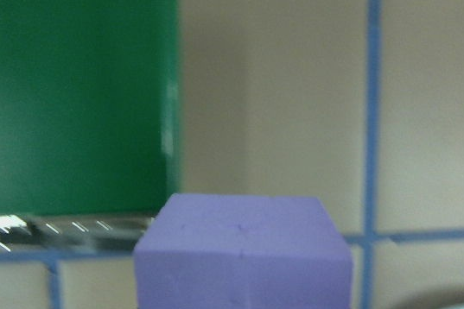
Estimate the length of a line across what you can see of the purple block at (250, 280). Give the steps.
True size ≈ 6.0 cm
Opposite edges: (136, 280), (351, 280)
Size in the image = 351 - 136 = 215 px
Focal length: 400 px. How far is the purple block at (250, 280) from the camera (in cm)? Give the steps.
Depth = focal length × true size / size in the image = 400 × 6.0 / 215 = 11.2 cm
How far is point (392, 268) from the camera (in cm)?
31.4
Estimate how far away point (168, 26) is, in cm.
21.5
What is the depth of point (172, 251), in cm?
11.1
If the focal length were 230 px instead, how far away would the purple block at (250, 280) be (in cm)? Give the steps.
Depth = focal length × true size / size in the image = 230 × 6.0 / 215 = 6.4 cm
